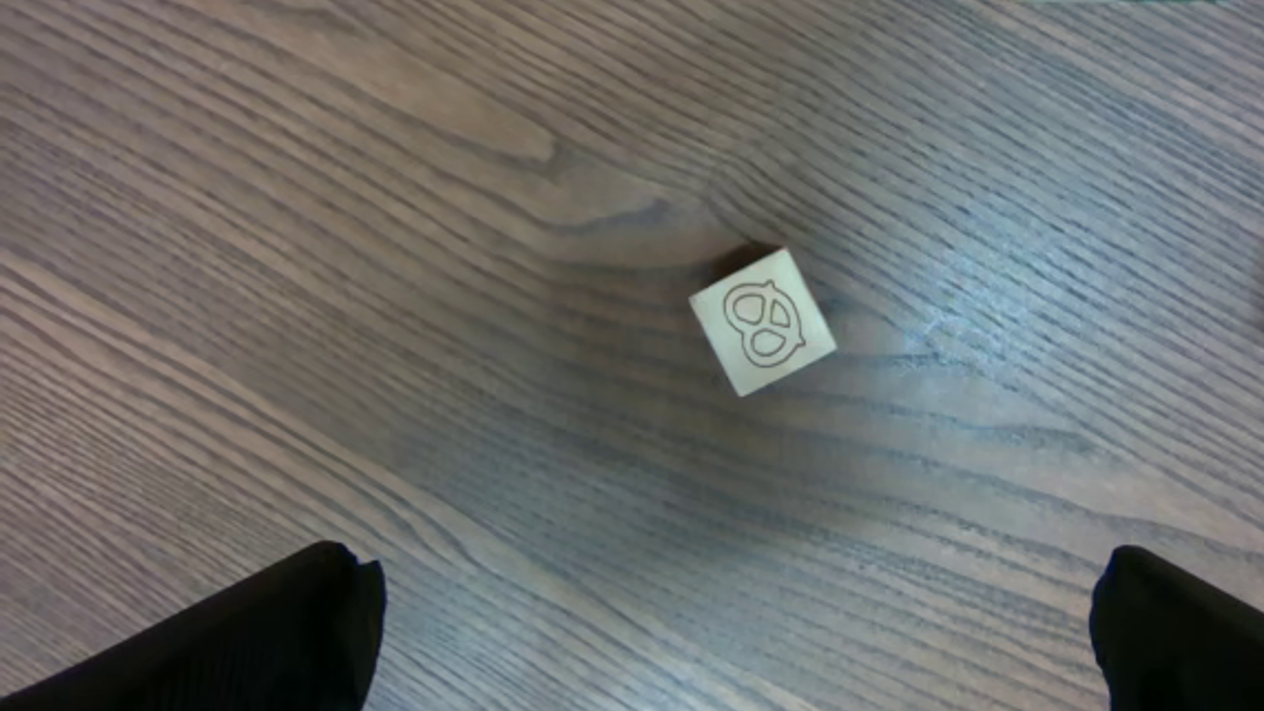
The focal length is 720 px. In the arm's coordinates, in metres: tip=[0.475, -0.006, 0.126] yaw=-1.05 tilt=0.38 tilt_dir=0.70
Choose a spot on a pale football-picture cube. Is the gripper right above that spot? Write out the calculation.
Pale football-picture cube: pixel (760, 317)
Where the gripper would land: (737, 407)
Error right in the image ≈ 0.007 m
Error up in the image ≈ 0.031 m
Image right, in the arm's axes = (cos(yaw), sin(yaw)) = (cos(-1.05), sin(-1.05)) = (0.498, -0.867)
Image up, in the arm's axes = (-sin(yaw), cos(yaw)) = (0.867, 0.498)
Move = error right · image right + error up · image up = 0.007 · (0.498, -0.867) + 0.031 · (0.867, 0.498) = (0.030, 0.009) m
Goal = tip + move = (0.475, -0.006) + (0.030, 0.009) = (0.505, 0.003) m
Distance to move = √(0.030² + 0.009²) = 0.031 m
Lined up (within 0.02 m)? 0.031 ≥ 0.02, so no
